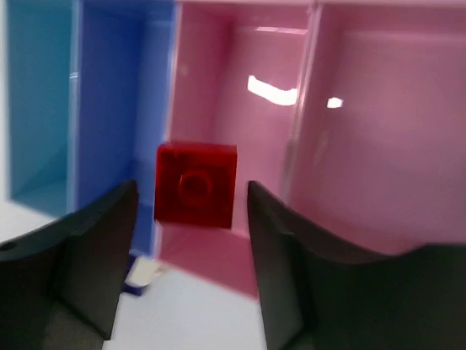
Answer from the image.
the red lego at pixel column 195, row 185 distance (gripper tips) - 1.4 centimeters
